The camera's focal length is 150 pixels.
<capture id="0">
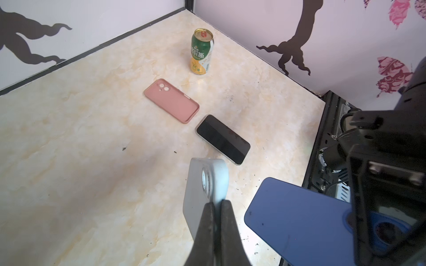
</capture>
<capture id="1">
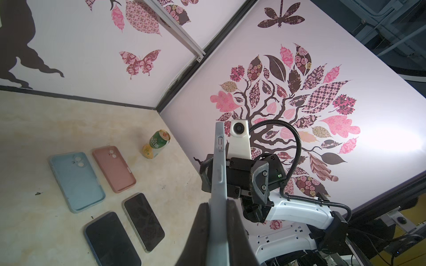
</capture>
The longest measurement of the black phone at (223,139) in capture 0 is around 148 mm.
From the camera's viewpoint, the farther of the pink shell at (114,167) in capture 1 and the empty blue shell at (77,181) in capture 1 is the pink shell.
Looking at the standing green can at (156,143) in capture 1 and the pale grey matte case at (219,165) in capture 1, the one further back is the standing green can.
